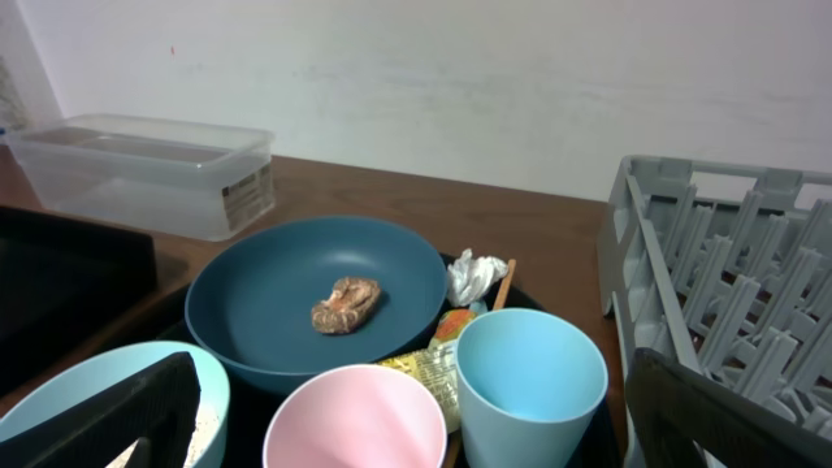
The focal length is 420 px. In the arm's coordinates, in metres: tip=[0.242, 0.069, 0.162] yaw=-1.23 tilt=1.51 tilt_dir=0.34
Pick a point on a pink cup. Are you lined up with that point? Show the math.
Pink cup: pixel (359, 420)
Where the gripper would land if lowered straight down: below the picture
Gap right in the picture ≈ -0.029 m
Gap up in the picture ≈ 0.076 m
Picture right, in the arm's axes = (cos(yaw), sin(yaw)) = (cos(-1.23), sin(-1.23)) = (0.334, -0.942)
Picture up, in the arm's axes = (-sin(yaw), cos(yaw)) = (0.942, 0.334)
Move = gap right · picture right + gap up · picture up = -0.029 · (0.334, -0.942) + 0.076 · (0.942, 0.334) = (0.062, 0.053) m
Target = tip + move = (0.242, 0.069) + (0.062, 0.053) = (0.304, 0.122) m
Distance to move = √(0.062² + 0.053²) = 0.082 m
Lined up (within 0.02 m)? 0.082 ≥ 0.02, so no
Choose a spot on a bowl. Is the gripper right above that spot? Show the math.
Bowl: pixel (105, 369)
Where the gripper would land if lowered straight down: below the picture
Gap right in the picture ≈ -0.179 m
Gap up in the picture ≈ 0.106 m
Picture right, in the arm's axes = (cos(yaw), sin(yaw)) = (cos(-1.23), sin(-1.23)) = (0.334, -0.942)
Picture up, in the arm's axes = (-sin(yaw), cos(yaw)) = (0.942, 0.334)
Move = gap right · picture right + gap up · picture up = -0.179 · (0.334, -0.942) + 0.106 · (0.942, 0.334) = (0.040, 0.204) m
Target = tip + move = (0.242, 0.069) + (0.040, 0.204) = (0.282, 0.273) m
Distance to move = √(0.040² + 0.204²) = 0.208 m
Lined up (within 0.02 m)? 0.208 ≥ 0.02, so no
